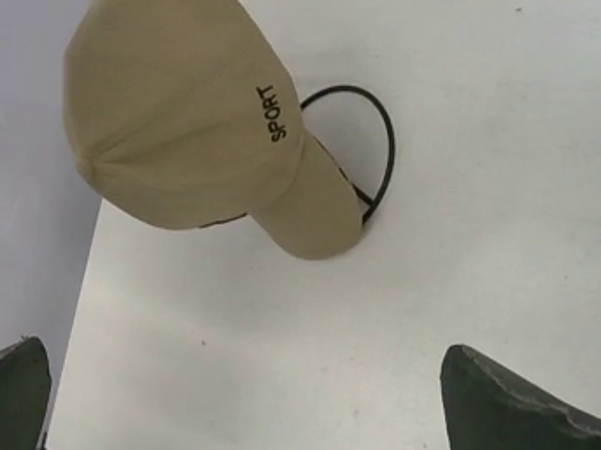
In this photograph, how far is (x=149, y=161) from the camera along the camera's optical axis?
1.461ft

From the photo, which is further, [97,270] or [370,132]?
[97,270]

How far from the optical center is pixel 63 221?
882 mm

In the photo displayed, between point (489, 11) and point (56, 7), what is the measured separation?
21.06 inches

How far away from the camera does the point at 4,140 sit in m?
0.812

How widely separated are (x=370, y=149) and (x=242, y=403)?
0.260 metres

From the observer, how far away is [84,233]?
35.61 inches

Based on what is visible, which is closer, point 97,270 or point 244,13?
point 244,13

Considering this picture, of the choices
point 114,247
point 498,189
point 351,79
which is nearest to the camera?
point 498,189

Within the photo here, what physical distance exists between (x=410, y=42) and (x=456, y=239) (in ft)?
0.579

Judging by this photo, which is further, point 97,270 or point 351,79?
point 97,270

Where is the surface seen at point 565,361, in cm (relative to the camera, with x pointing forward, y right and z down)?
(44.9, 17.3, 9.0)

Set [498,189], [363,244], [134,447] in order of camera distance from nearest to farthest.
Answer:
1. [498,189]
2. [363,244]
3. [134,447]

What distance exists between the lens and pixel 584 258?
45.7 centimetres

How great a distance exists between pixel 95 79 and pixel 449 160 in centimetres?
26.8

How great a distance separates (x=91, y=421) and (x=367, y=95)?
0.495 m

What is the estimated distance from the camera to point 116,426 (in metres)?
0.756

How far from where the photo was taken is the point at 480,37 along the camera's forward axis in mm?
544

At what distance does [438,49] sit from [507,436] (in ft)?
1.630

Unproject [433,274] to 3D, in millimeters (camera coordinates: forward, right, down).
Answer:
(528, 101, 38)

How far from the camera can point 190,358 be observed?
695mm

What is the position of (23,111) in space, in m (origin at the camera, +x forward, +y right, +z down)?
(0.823, -0.333, -0.136)

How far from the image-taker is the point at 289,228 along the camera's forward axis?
0.557 m
